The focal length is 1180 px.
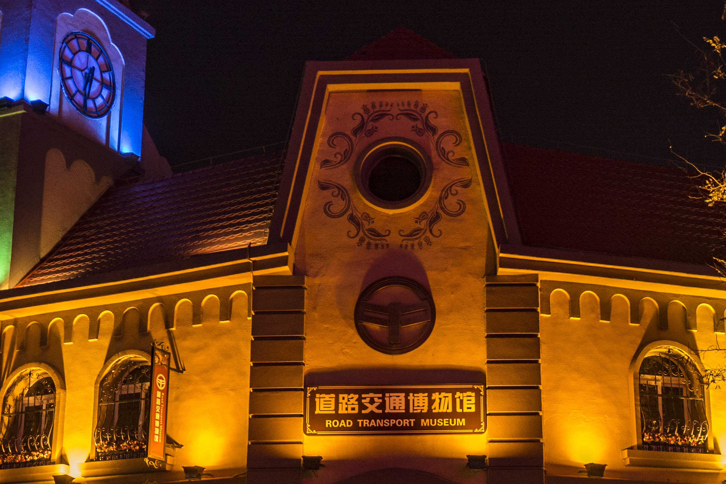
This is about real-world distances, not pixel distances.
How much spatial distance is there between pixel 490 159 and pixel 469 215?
0.95m

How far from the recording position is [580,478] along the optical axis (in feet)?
59.1

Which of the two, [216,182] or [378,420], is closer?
[378,420]

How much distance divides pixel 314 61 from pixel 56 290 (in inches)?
244

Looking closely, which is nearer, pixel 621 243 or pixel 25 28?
pixel 621 243

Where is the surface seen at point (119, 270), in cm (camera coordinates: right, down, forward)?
(-419, 50, 2065)

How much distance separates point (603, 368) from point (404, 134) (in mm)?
5026

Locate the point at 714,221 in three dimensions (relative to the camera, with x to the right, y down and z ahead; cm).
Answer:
(660, -39, 2185)

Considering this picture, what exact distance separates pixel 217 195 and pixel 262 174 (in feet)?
3.22

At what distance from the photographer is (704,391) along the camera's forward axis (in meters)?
19.3

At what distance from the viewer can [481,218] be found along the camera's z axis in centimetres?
1898

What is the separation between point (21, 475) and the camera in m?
20.5

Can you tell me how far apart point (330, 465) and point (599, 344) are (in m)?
4.78

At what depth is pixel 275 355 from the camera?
1861 cm

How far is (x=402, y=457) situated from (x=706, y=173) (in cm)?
719

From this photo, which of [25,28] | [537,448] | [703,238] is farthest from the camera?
[25,28]

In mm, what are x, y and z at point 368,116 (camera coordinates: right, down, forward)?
(99, -2060, 19727)

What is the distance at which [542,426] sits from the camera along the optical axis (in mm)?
18051

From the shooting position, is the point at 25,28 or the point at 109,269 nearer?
the point at 109,269

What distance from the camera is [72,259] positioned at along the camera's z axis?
23167 millimetres

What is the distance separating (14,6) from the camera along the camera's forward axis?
2618cm

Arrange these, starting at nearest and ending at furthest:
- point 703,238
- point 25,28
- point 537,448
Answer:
point 537,448, point 703,238, point 25,28

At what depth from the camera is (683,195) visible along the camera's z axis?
22466 mm
